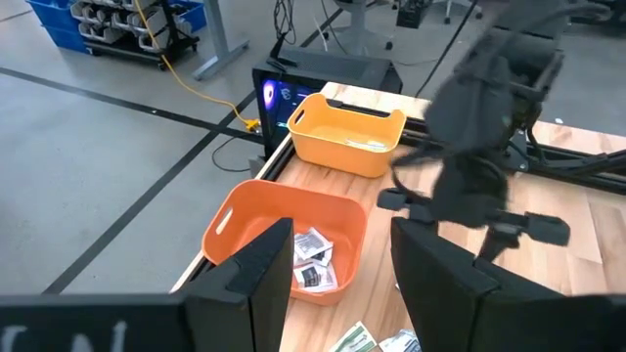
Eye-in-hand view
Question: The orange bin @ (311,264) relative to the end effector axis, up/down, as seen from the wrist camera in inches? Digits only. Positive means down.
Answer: 9

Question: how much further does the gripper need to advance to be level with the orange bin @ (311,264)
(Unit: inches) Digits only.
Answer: 11

